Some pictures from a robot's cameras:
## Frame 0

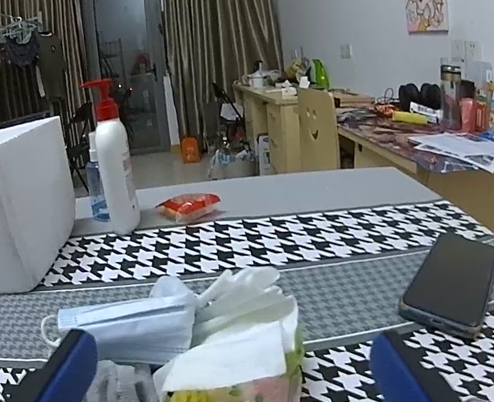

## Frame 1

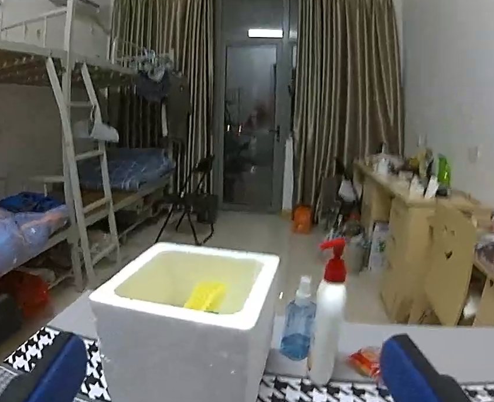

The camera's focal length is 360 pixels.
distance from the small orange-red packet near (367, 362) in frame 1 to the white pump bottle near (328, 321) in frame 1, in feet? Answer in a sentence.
The distance is about 0.4 feet.
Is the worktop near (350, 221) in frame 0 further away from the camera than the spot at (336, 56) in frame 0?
nope
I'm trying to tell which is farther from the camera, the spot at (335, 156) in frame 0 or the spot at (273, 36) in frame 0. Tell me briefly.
Farther: the spot at (273, 36) in frame 0
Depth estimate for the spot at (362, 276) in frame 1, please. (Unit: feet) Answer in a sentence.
The camera is 8.4 feet from the spot at (362, 276) in frame 1.
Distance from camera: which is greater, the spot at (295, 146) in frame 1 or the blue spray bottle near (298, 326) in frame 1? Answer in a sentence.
The farther one is the spot at (295, 146) in frame 1.
